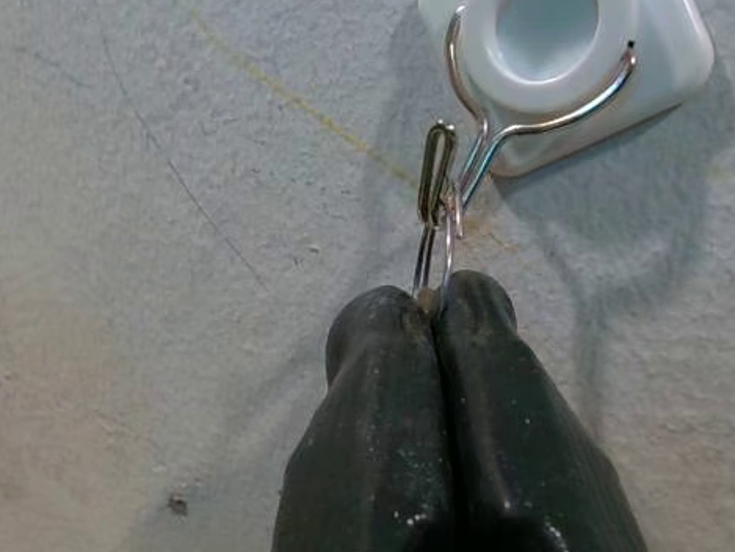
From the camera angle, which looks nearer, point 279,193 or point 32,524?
point 279,193

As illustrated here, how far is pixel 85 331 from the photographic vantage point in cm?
20.1

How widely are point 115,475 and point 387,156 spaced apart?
14.4 cm

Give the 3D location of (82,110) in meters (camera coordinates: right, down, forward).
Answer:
(-0.082, -0.048, 0.182)

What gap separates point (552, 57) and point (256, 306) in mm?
92

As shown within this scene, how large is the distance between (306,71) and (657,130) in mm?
75

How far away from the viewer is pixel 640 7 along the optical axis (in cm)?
10.6

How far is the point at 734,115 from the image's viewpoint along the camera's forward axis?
107mm

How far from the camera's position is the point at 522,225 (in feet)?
0.42

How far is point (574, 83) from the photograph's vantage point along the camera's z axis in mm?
109

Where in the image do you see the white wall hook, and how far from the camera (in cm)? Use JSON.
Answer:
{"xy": [564, 32], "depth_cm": 11.1}

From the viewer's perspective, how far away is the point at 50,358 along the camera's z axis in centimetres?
21.3

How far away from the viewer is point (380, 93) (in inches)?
5.33

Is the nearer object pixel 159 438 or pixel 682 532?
pixel 682 532

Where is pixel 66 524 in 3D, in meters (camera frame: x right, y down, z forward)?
(-0.108, 0.089, 0.226)

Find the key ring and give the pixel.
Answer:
(441, 246)

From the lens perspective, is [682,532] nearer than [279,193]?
Yes

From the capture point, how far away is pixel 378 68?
0.442 feet

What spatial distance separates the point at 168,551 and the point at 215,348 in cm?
7.5
